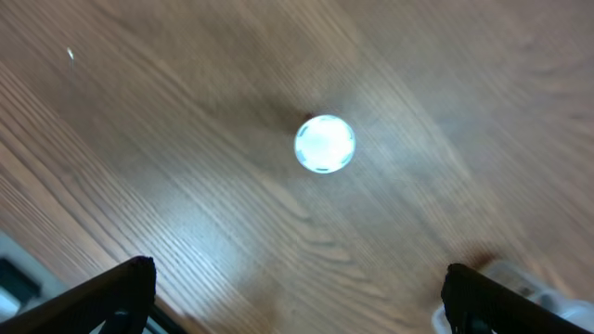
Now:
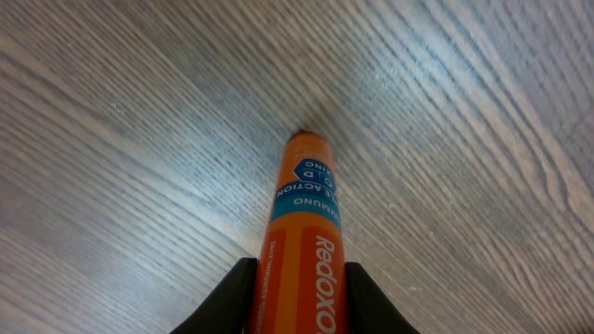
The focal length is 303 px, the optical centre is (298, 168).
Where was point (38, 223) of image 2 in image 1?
[141, 172]
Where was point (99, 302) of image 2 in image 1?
[162, 239]
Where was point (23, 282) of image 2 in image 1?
[113, 221]
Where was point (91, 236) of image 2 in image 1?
[173, 182]
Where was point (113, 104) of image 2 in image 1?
[211, 98]
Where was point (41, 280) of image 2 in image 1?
[126, 219]
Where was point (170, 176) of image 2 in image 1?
[233, 141]
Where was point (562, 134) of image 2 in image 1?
[435, 120]
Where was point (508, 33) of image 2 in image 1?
[400, 71]
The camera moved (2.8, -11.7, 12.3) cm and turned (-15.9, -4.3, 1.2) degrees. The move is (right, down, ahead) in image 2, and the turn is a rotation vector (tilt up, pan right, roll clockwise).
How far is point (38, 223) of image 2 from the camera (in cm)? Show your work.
In image 1: (141, 172)
Lens distortion: small
Without the rotation = (141, 172) rotated by (15.9, 4.3, -1.2) degrees = (163, 90)
Parallax in y = 90 − 223 = -133 px
Pixels from centre = 90 − 168 = -78 px
Depth = (focal length × move down − pixels from centre × move ahead) / parallax = (303 × (-11.7) − (-78) × 12.3) / (-133) = (-3545.1 − (-959.4)) / (-133) = -2585.7 / (-133) = 19.4 cm
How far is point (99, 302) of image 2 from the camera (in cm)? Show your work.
In image 1: (162, 239)
Lens distortion: small
Without the rotation = (162, 239) rotated by (15.9, 4.3, -1.2) degrees = (192, 155)
Parallax in y = 155 − 302 = -147 px
Pixels from centre = 155 − 168 = -13 px
Depth = (focal length × move down − pixels from centre × move ahead) / parallax = (303 × (-11.7) − (-13) × 12.3) / (-147) = (-3545.1 − (-159.9)) / (-147) = -3385.2 / (-147) = 23.0 cm
